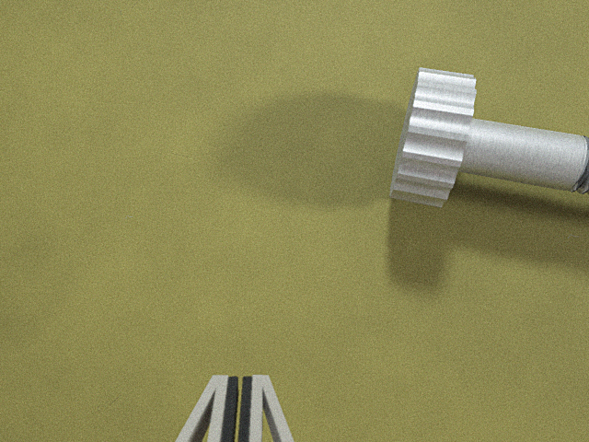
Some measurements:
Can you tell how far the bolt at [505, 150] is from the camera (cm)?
13.0 cm
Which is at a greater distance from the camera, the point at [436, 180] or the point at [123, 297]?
the point at [123, 297]
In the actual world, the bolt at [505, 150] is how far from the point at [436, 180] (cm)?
2.1 cm
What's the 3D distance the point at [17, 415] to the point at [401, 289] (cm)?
15.4 cm
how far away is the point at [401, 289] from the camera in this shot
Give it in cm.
15.8 cm
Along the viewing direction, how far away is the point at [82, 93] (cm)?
17.7 cm
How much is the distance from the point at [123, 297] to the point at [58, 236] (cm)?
3.6 cm
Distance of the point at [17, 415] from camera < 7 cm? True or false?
false
